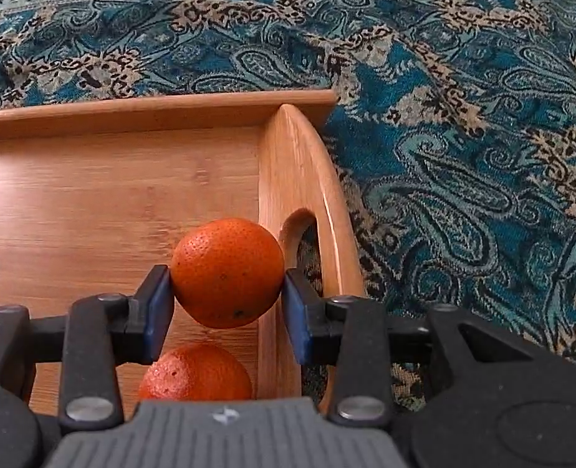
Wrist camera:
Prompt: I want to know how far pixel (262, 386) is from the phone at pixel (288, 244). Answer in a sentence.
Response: This image doesn't seem to have a phone in it.

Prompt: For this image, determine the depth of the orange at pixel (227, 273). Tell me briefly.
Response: About 5.0 inches.

